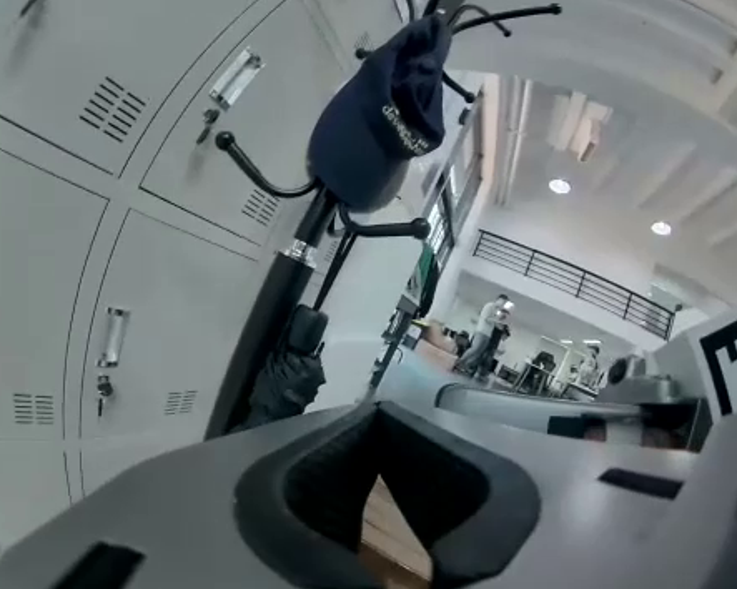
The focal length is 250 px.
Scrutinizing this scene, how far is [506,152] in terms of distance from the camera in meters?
4.353

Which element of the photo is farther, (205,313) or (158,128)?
(205,313)

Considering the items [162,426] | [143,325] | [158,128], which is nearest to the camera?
[158,128]

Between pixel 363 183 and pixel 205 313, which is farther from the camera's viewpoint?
pixel 205 313

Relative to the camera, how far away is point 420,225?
0.225 metres

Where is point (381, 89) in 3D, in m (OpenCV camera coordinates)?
(0.013, -0.209, 0.210)

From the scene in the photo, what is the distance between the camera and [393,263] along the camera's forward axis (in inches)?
39.37

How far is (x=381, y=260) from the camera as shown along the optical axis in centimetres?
90.7

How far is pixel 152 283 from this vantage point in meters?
0.321

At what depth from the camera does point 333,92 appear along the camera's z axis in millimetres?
434

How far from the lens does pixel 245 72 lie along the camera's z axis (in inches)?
11.25

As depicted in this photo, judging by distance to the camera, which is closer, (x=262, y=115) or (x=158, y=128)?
(x=158, y=128)

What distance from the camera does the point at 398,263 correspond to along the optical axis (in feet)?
3.391

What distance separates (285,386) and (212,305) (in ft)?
0.919

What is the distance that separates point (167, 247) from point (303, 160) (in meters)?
0.304

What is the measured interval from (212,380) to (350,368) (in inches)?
22.94

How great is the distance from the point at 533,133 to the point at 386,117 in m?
5.444

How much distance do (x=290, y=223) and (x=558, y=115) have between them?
5108 millimetres

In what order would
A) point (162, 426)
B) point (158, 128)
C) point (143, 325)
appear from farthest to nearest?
point (162, 426), point (143, 325), point (158, 128)

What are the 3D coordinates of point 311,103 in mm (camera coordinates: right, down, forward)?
(-113, -373, 412)

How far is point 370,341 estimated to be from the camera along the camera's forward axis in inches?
42.60

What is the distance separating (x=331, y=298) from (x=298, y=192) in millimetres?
494

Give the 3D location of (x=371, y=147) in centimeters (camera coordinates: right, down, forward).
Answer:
(0.3, -15.8, 24.4)
